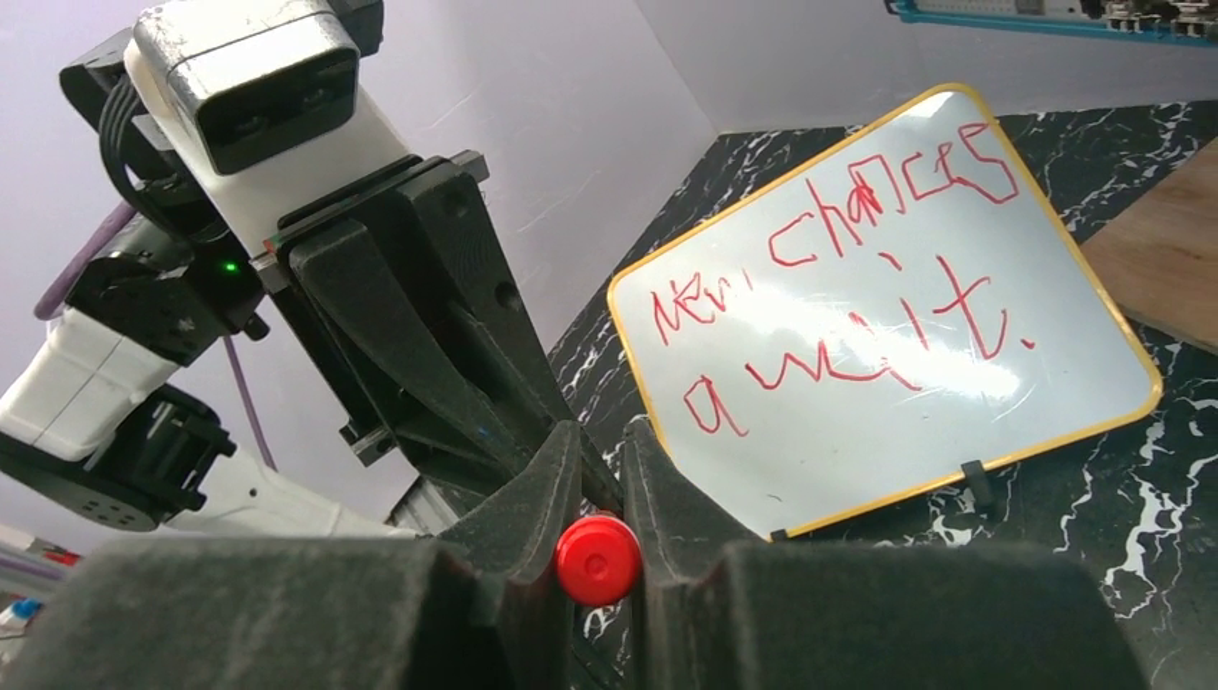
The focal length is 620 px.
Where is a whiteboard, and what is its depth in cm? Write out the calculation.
Location: (876, 337)
Opposite edges: (778, 180), (952, 481)
Size in the image = sqrt((952 - 778)**2 + (481 - 180)**2) = 348 px
Actual size ~ 27.6 cm
Depth = focal length * actual size / size in the image = 620 * 27.6 / 348 = 49.2 cm
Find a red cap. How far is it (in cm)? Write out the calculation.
Location: (598, 545)
Opposite edges: (598, 515), (598, 605)
Size in the image = 605 - 515 = 90 px
Actual size ~ 1.2 cm
Depth = focal length * actual size / size in the image = 620 * 1.2 / 90 = 8.3 cm
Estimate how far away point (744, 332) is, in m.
0.538
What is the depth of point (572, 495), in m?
0.102
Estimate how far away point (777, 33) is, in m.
0.805
